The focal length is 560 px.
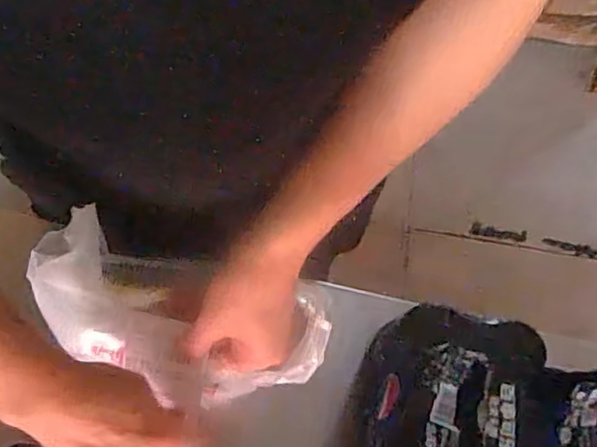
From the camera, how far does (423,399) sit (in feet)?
1.75

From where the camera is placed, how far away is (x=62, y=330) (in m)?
0.48

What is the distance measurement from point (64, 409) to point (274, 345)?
169 mm

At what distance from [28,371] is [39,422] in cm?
3.7

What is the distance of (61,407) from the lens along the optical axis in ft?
1.23

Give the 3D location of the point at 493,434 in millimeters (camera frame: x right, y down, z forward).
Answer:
(161, 185, 532)

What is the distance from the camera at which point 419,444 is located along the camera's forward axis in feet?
1.70

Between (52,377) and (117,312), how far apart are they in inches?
3.83

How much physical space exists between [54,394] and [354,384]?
1.192 feet

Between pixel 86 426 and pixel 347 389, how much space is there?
1.119 ft

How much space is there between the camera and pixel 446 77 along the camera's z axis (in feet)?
1.27

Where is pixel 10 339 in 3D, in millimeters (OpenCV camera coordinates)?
(-207, 85, 369)

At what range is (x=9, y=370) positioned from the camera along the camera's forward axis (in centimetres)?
36.2

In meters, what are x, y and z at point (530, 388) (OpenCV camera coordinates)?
(0.190, 0.144, 0.536)

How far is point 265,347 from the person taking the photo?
1.478 ft

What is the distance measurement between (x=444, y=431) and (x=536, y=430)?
0.07 m

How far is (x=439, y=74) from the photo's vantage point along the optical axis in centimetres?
38.7

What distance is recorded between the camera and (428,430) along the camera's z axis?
0.52 m
